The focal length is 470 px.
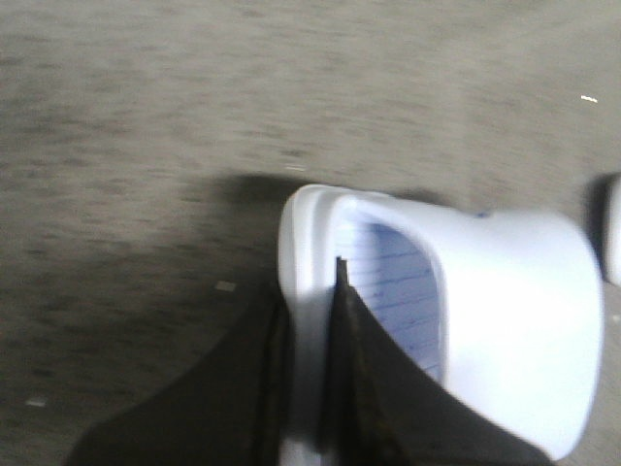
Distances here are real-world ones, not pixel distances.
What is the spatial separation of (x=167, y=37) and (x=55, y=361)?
0.321 feet

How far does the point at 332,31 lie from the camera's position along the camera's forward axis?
0.634 ft

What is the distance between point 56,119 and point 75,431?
3.20 inches

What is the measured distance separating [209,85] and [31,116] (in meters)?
0.053

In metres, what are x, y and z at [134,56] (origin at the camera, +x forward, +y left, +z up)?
(0.141, 0.052, 0.046)

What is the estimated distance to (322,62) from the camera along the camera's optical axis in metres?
0.189

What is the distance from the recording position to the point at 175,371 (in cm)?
14.1

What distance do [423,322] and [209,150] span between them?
9.3 centimetres

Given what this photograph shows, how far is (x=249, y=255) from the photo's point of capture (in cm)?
16.1

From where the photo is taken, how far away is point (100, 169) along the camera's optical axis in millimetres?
133

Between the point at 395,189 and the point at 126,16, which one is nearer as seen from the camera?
the point at 126,16

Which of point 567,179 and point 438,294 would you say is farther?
point 567,179

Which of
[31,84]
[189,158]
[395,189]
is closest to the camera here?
[31,84]

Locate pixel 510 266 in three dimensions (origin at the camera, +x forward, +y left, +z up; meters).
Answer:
(0.158, -0.066, -0.018)

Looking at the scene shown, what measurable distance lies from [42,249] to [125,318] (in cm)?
2.9

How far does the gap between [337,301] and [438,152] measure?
14.2 cm

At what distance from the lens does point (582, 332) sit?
0.165m

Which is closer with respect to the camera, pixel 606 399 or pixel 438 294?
pixel 438 294

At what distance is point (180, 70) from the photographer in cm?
15.0

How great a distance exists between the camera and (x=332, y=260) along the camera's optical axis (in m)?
0.125

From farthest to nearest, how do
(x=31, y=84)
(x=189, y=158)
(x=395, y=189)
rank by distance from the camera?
(x=395, y=189) → (x=189, y=158) → (x=31, y=84)

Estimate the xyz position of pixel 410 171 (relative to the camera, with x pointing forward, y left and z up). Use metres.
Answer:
(0.220, -0.046, 0.019)

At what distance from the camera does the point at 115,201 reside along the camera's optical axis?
135mm
